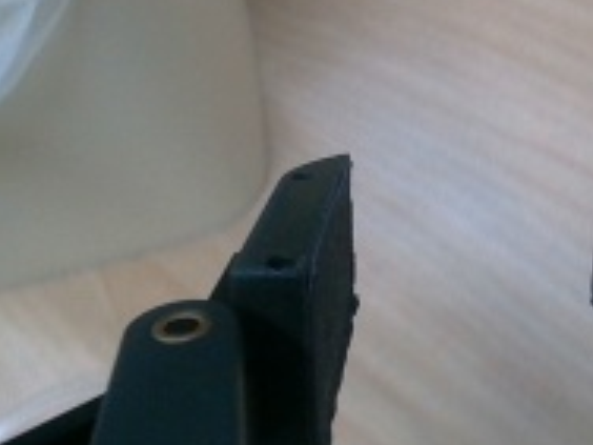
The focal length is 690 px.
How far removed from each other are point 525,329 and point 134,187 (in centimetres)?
13.2

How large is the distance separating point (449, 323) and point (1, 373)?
0.497 ft

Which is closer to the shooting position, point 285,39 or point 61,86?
point 61,86

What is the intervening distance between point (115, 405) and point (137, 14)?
0.470 feet

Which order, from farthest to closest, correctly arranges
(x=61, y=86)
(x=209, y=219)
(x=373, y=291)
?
(x=209, y=219) → (x=373, y=291) → (x=61, y=86)

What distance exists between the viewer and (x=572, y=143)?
0.777ft

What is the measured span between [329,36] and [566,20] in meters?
0.099

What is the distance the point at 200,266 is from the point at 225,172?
0.116 feet

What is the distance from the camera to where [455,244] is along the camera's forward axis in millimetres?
231

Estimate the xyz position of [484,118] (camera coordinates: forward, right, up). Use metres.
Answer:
(0.251, 0.072, 0.040)

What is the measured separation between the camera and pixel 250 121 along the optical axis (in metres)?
0.251

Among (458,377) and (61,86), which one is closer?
(61,86)

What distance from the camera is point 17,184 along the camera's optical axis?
21.4 centimetres

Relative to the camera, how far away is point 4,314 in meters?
0.263

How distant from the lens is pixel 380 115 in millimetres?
265

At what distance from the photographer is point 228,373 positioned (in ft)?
0.219

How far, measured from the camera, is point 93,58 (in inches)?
7.31

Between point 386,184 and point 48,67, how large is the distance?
0.390 feet

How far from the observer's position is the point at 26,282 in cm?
26.3

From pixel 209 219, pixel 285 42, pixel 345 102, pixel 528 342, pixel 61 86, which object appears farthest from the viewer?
pixel 285 42

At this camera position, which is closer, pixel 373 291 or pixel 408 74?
pixel 373 291

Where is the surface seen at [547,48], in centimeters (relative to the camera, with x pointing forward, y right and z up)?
(25.9, 10.0, 6.9)

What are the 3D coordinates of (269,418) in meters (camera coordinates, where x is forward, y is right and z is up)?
(0.081, -0.003, -0.022)
